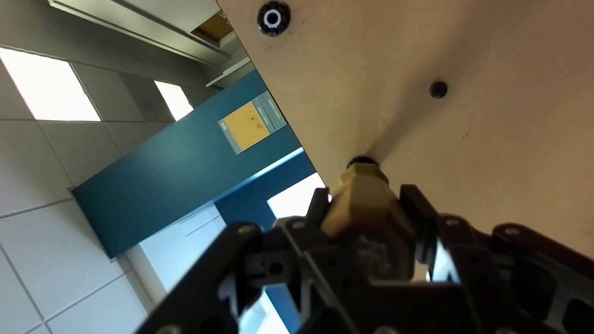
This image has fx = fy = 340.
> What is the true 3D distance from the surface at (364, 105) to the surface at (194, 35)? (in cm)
approx. 373.0 centimeters
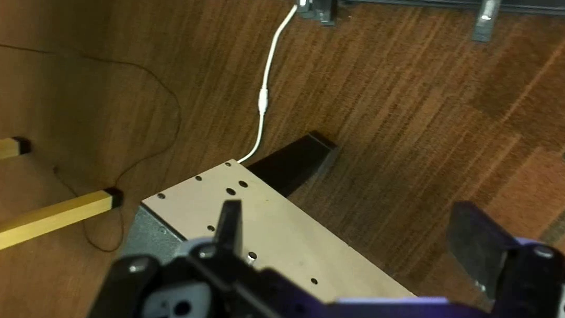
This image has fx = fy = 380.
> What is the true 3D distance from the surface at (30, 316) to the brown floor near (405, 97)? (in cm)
approx. 259.6 centimeters
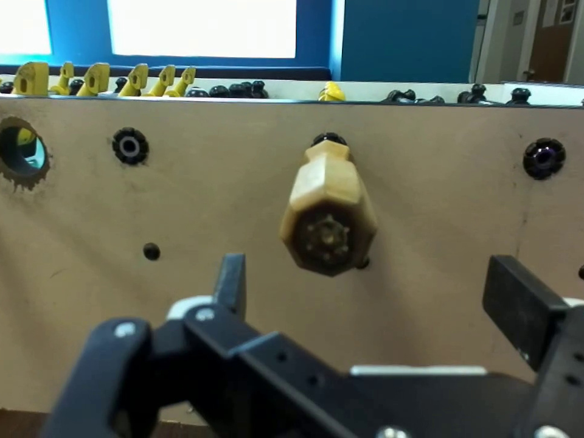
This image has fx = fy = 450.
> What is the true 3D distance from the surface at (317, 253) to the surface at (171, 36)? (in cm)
approx. 276.2 centimeters
